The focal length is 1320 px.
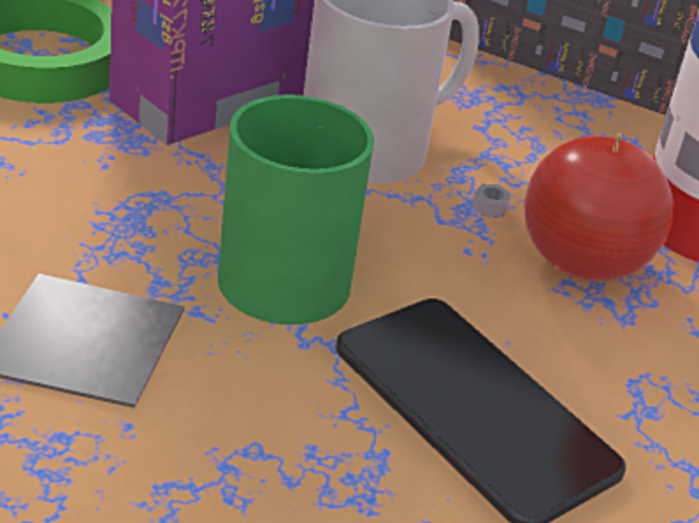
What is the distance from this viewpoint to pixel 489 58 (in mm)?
921

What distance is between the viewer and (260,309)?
661 millimetres

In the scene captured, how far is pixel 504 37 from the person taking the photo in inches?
35.98

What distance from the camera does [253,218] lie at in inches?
24.91

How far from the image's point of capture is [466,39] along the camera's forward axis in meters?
0.800

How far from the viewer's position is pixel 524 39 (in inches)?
35.75

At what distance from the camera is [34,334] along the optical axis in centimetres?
63.4

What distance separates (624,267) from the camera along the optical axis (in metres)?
0.695

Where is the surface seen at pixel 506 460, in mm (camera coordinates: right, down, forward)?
(71, 91, 595)

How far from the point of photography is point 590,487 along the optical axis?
588 mm

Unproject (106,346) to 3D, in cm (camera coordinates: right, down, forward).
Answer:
(-11.4, 4.0, 63.3)
